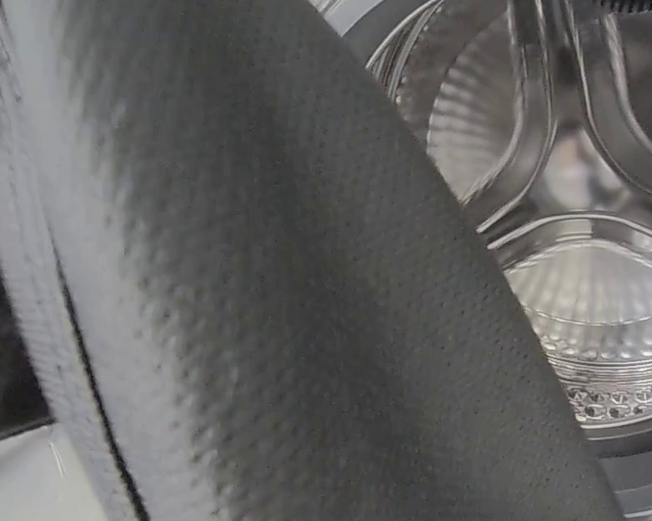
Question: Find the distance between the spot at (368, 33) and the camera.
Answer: Close to 21.4 centimeters.

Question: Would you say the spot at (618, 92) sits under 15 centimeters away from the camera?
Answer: no

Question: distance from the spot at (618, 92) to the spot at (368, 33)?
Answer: Around 29.0 centimeters.

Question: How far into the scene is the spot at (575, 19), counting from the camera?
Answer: Estimated at 36.3 centimeters.

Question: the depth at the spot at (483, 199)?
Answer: The depth is 49.2 centimeters.

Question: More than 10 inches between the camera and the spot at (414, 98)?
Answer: yes

